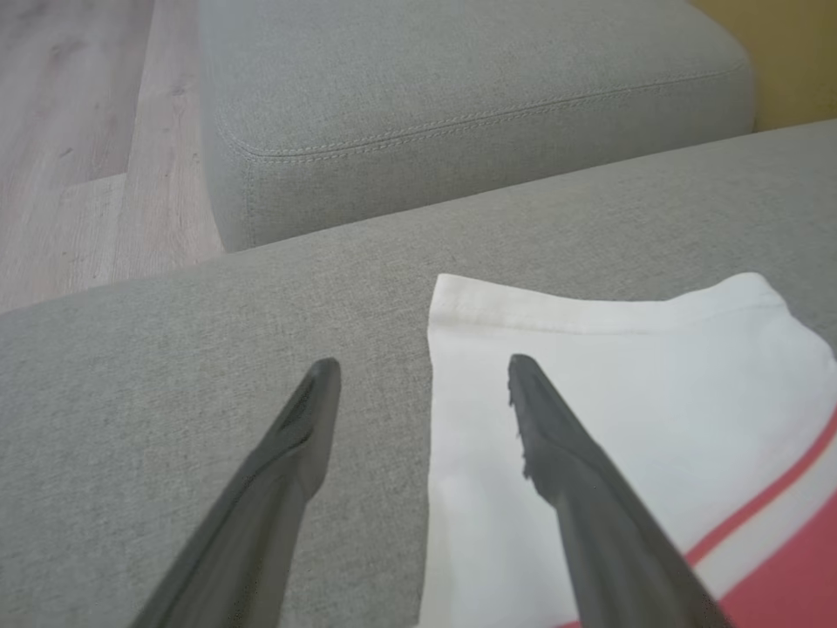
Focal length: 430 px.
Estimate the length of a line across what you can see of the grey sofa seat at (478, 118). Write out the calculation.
Real size ≈ 53.6 cm
Edge pixels: (203, 125), (753, 112)
Size in pixels = √((753 − 203)² + (125 − 112)²) = 550 px
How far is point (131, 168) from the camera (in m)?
0.882
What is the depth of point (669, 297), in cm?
17.4
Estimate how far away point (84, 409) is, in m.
0.162
